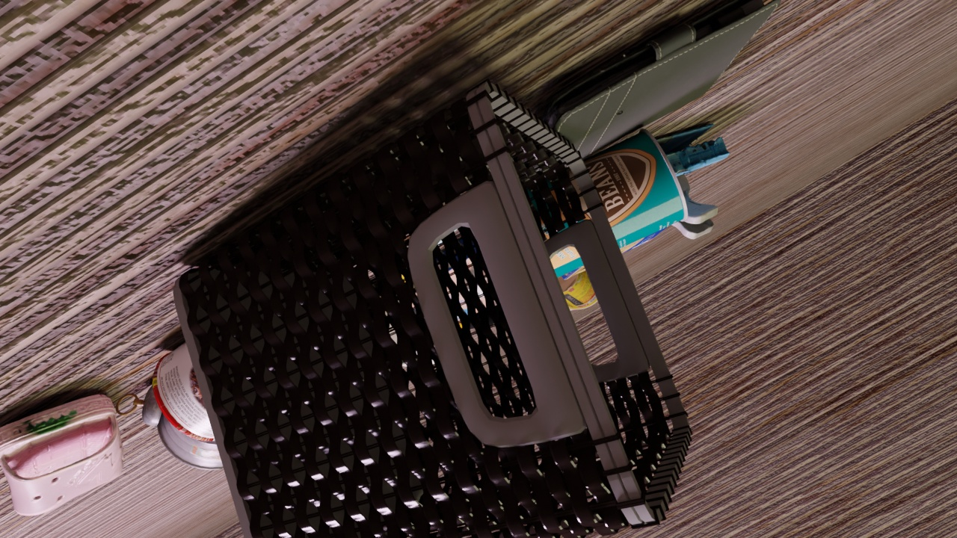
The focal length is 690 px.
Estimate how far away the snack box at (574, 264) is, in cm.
110.9
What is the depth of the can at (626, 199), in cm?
68.3
